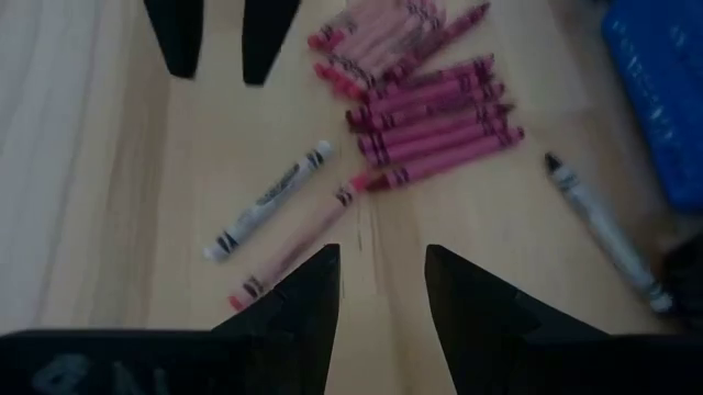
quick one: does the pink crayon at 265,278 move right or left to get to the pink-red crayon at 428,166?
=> Right.
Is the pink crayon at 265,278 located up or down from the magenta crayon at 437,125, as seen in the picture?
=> Down.
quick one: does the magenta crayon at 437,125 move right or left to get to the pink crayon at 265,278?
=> Left.
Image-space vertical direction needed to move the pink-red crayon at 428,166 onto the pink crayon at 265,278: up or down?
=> Down.
